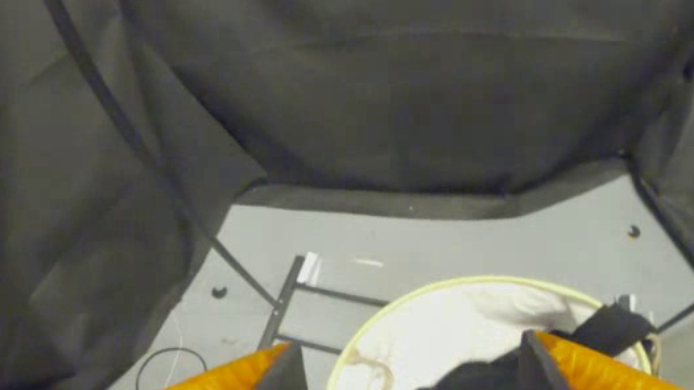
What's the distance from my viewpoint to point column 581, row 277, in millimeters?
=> 970mm.
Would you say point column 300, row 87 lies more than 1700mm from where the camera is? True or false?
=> False.
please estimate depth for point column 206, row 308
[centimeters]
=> 117.6cm.
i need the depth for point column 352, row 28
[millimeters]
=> 821mm.
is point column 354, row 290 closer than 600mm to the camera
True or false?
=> False.
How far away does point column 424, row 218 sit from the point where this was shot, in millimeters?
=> 1155mm.
